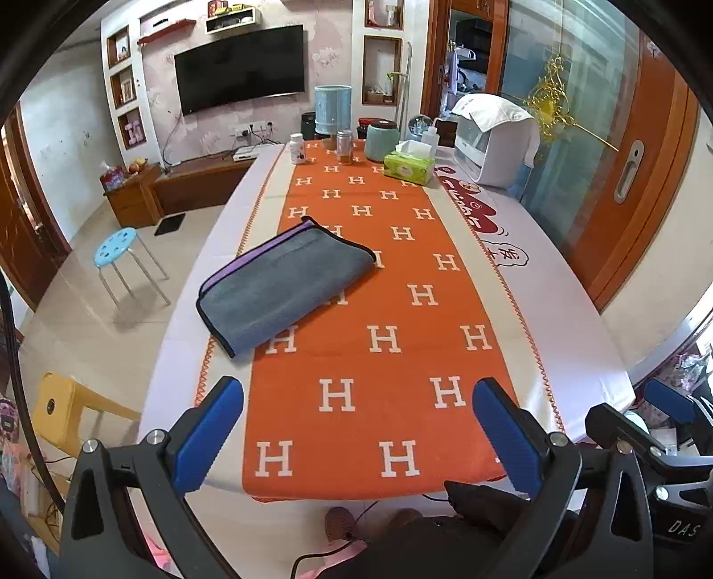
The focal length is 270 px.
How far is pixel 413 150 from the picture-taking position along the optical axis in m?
0.70

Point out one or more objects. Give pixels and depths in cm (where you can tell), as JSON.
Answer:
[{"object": "yellow chair", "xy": [57, 409]}, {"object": "white bottle", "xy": [297, 149], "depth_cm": 78.1}, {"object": "orange H-patterned runner", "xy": [391, 364], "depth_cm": 37.3}, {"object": "white appliance", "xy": [498, 146], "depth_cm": 64.1}, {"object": "teal canister", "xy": [381, 142], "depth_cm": 77.6}, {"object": "blue stool", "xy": [116, 247]}]

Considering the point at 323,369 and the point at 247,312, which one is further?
the point at 247,312

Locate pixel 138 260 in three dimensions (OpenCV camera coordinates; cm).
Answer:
(-115.4, -22.0, 111.6)

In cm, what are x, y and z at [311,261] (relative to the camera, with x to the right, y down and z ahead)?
(-7.8, -7.2, 48.7)

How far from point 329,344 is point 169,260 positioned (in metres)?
1.83

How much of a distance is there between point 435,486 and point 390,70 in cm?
246.8

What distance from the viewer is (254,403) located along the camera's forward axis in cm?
32.8

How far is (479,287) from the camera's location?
473 mm

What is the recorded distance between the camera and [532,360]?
373mm

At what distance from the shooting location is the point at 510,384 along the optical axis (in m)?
0.35

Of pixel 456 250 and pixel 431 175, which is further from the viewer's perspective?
pixel 431 175

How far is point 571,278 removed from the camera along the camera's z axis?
0.51m

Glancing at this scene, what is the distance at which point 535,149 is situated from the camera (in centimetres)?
60.9

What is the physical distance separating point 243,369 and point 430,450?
27.4cm

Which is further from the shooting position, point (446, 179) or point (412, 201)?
point (446, 179)

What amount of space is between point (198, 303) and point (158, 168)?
2441mm

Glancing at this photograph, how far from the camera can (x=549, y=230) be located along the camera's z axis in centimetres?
69.1
